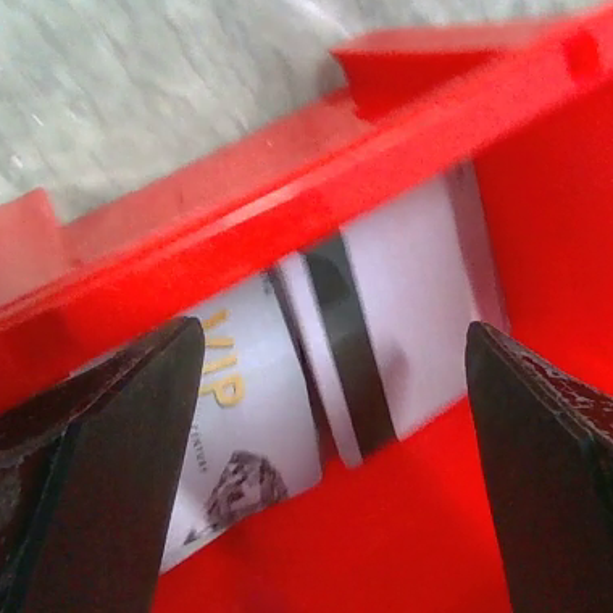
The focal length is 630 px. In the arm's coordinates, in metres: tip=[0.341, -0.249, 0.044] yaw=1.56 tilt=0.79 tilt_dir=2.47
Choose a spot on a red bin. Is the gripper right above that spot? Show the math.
Red bin: at (597, 191)
Spot straight below the gripper: (308, 316)
Offset right in the image ≈ 0.054 m
Offset up in the image ≈ 0.034 m
Image right, in the arm's axes = (cos(yaw), sin(yaw)) = (cos(1.56), sin(1.56)) = (0.011, 1.000)
Image up, in the arm's axes = (-sin(yaw), cos(yaw)) = (-1.000, 0.011)
Move = offset right * image right + offset up * image up = 0.054 * (0.011, 1.000) + 0.034 * (-1.000, 0.011) = (-0.033, 0.054) m
New position = tip + move = (0.341, -0.249) + (-0.033, 0.054) = (0.308, -0.195) m
Distance to move = sqrt((-0.033)^2 + 0.054^2) = 0.063 m
Lined up (within 0.02 m)? 0.063 >= 0.02, so no
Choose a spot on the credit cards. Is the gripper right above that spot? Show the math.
Credit cards: at (355, 320)
Spot straight below the gripper: (308, 316)
Offset right in the image ≈ 0.014 m
Offset up in the image ≈ -0.004 m
Image right, in the arm's axes = (cos(yaw), sin(yaw)) = (cos(1.56), sin(1.56)) = (0.011, 1.000)
Image up, in the arm's axes = (-sin(yaw), cos(yaw)) = (-1.000, 0.011)
Move = offset right * image right + offset up * image up = 0.014 * (0.011, 1.000) + (-0.004) * (-1.000, 0.011) = (0.004, 0.014) m
New position = tip + move = (0.341, -0.249) + (0.004, 0.014) = (0.345, -0.235) m
Distance to move = sqrt(0.004^2 + 0.014^2) = 0.015 m
Lined up (within 0.02 m)? 0.015 < 0.02, so yes
